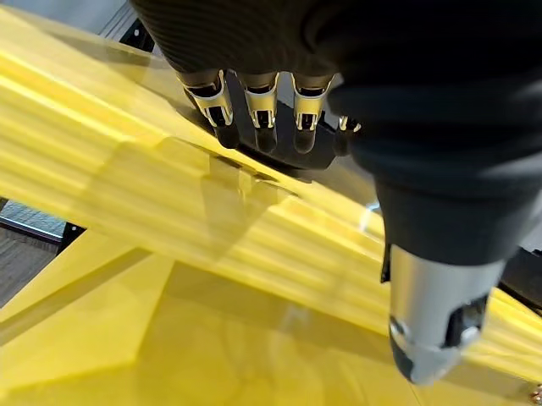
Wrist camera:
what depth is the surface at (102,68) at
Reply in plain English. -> Roughly 0.199 metres from the viewpoint.
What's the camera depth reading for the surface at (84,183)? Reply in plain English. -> It's about 0.109 metres away.
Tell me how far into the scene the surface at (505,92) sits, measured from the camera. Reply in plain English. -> It's about 0.042 metres away.
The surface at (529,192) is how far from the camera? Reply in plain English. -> The surface at (529,192) sits about 0.049 metres away.
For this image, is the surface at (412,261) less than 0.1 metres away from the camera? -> Yes.
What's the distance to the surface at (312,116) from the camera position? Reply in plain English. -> The camera is 0.163 metres from the surface at (312,116).
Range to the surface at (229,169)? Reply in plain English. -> Somewhere near 0.123 metres.
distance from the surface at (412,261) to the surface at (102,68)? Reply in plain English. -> 0.245 metres
